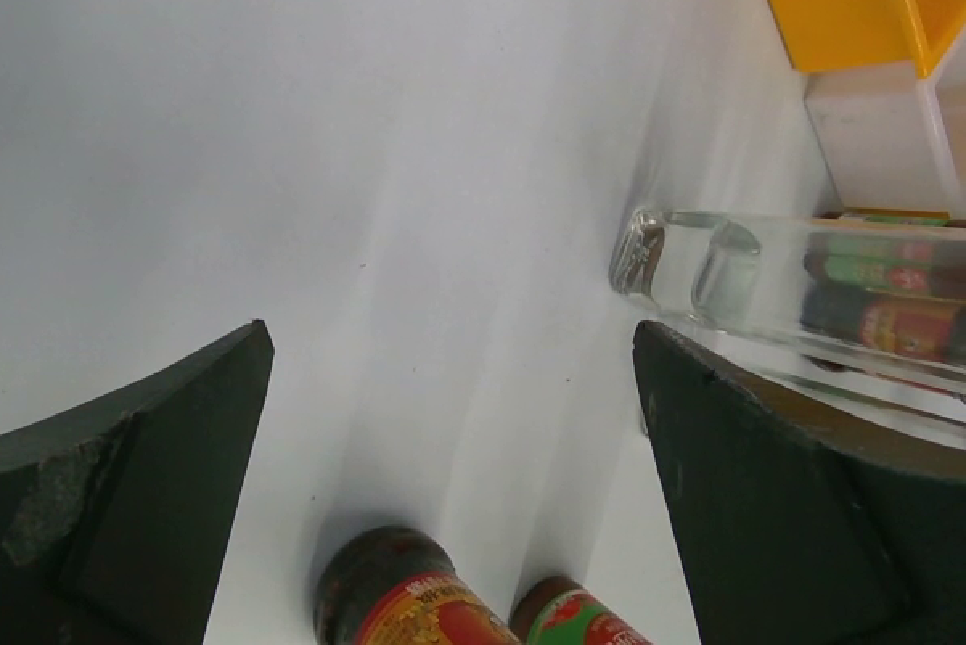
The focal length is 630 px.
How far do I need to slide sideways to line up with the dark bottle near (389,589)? 2.5 centimeters to the left
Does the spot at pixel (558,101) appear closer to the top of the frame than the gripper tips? yes
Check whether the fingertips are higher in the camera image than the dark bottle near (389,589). yes
